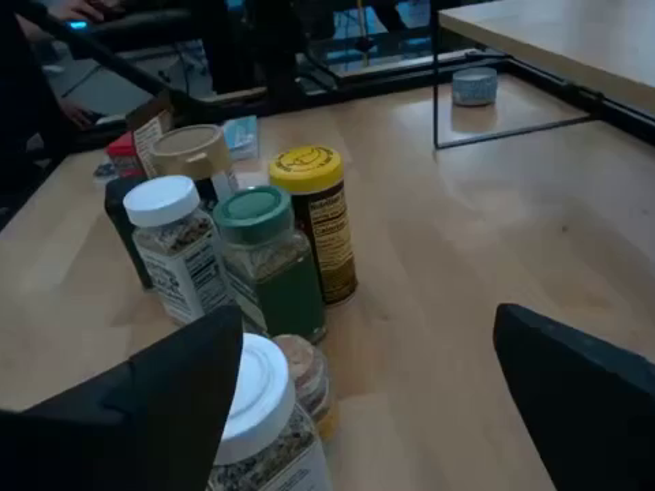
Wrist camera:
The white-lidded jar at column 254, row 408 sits 0.136 meters from the camera.
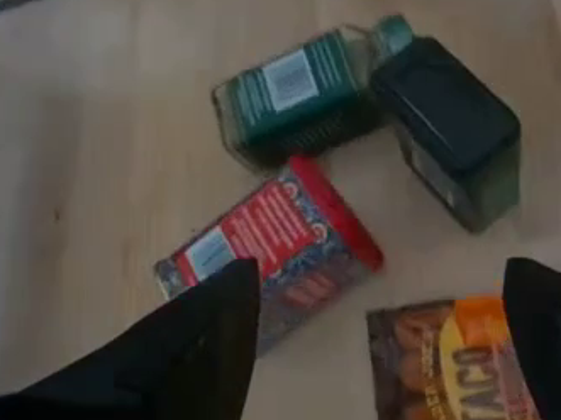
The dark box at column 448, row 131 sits 0.188 meters from the camera.
